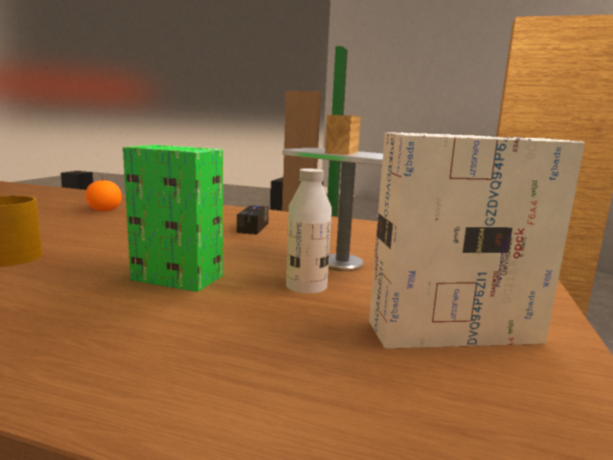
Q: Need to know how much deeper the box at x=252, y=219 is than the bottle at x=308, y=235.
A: Measured from the camera, the box at x=252, y=219 sits behind the bottle at x=308, y=235 by 28.1 cm.
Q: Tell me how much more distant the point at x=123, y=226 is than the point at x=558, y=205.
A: The point at x=123, y=226 is more remote from the camera than the point at x=558, y=205 by 42.9 cm.
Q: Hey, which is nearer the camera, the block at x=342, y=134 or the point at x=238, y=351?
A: Of the block at x=342, y=134 and the point at x=238, y=351, the shallower in depth is the point at x=238, y=351.
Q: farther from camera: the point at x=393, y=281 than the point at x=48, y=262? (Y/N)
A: N.
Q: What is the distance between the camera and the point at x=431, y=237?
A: The z-distance from the camera to the point at x=431, y=237 is 41.2 cm.
